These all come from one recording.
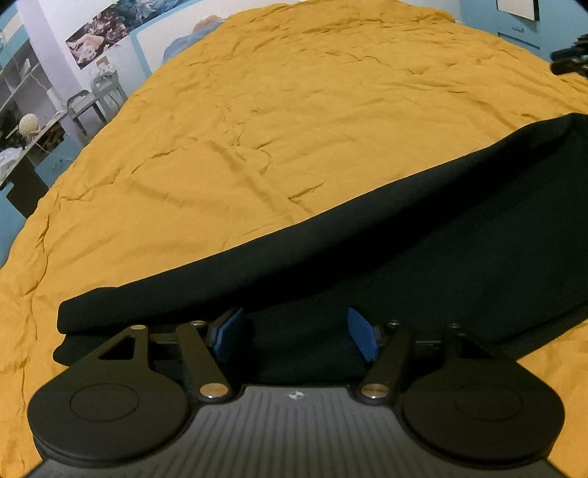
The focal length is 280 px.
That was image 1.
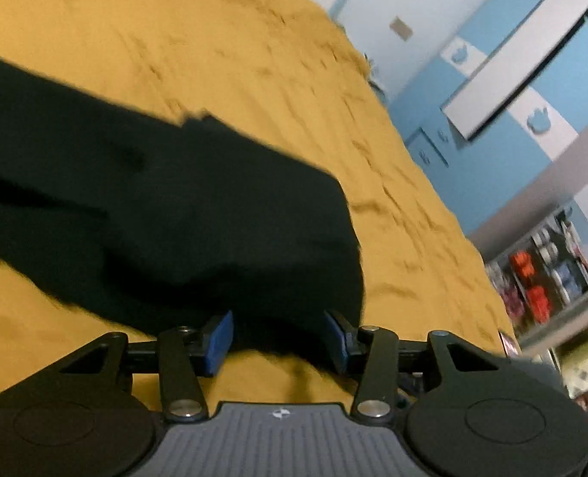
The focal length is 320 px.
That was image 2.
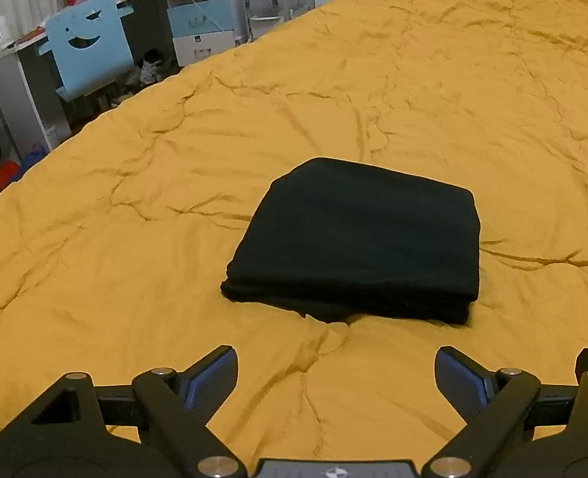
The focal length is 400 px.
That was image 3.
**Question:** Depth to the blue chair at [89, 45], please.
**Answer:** ~1509mm

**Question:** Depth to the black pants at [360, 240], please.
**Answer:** ~340mm

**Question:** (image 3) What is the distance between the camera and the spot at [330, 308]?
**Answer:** ~320mm

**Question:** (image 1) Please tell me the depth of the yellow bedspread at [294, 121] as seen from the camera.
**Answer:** ~342mm

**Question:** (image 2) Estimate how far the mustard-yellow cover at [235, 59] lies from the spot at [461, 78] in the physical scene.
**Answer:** ~1815mm

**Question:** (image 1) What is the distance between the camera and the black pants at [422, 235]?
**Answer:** ~168mm

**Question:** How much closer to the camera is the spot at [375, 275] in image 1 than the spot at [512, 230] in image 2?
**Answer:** 1382mm

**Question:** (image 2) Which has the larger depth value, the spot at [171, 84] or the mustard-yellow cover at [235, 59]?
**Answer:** the mustard-yellow cover at [235, 59]

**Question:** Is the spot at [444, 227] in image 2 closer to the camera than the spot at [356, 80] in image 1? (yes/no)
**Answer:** no

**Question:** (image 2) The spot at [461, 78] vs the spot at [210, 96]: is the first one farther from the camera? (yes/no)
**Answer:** yes

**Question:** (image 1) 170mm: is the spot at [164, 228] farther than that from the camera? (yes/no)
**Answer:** yes

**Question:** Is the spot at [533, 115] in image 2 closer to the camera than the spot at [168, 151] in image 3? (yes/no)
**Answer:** no

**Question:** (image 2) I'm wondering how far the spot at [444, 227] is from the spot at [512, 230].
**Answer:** ~1373mm

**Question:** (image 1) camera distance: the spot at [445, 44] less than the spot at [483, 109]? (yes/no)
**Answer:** no

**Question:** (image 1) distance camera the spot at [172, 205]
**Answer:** ~269mm

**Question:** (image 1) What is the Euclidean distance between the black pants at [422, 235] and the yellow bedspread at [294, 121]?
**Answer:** ~249mm

